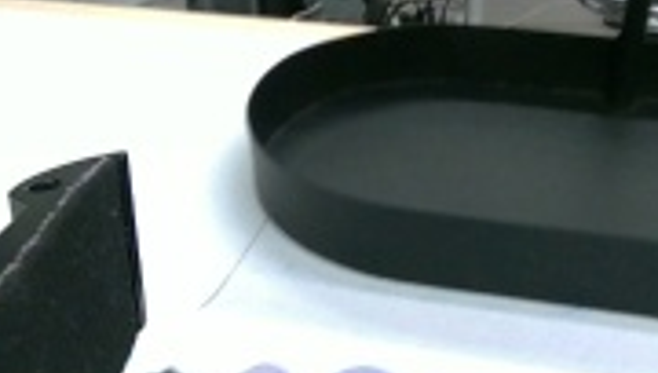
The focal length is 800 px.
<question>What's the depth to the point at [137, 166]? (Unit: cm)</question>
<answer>Roughly 32.8 cm from the viewpoint.</answer>
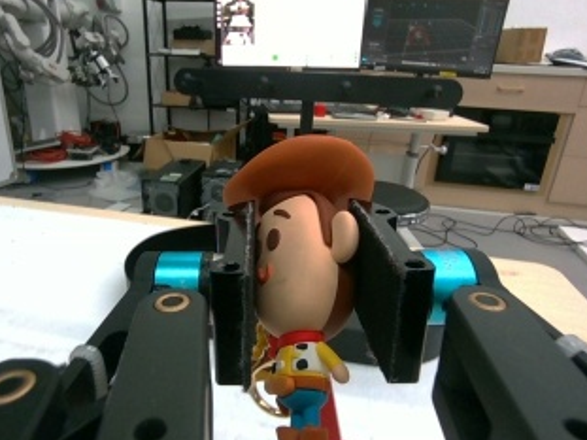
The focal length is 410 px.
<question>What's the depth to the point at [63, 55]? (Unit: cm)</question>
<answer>Roughly 252.0 cm from the viewpoint.</answer>
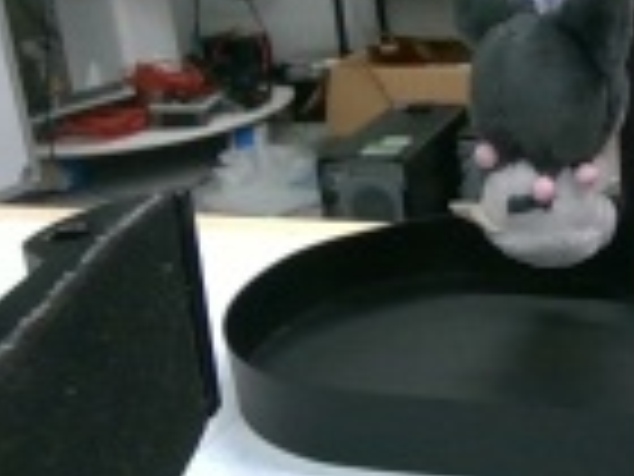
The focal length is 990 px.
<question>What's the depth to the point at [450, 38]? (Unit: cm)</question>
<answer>Roughly 296.5 cm from the viewpoint.</answer>
